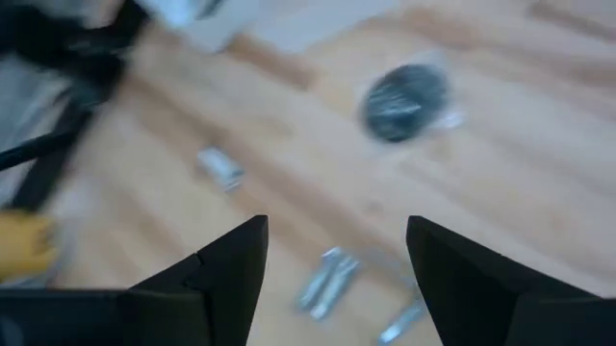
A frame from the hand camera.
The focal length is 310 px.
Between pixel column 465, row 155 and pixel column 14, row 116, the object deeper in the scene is pixel column 14, row 116.
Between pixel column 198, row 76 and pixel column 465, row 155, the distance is 402 mm.
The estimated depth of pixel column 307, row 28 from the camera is 428 mm.
